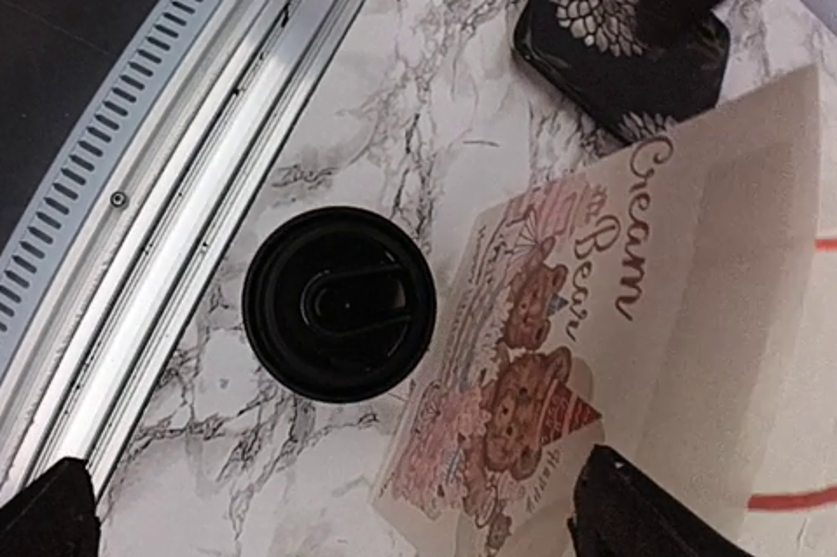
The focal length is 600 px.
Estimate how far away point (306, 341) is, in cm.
25.0
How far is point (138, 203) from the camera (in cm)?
36.9
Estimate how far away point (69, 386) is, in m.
0.337
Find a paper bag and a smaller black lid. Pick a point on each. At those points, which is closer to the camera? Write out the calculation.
Paper bag: pixel (622, 309), depth ≈ 20.4 cm
Smaller black lid: pixel (339, 288), depth ≈ 25.8 cm
Compare the depths: 20.4 < 25.8
Closer: paper bag
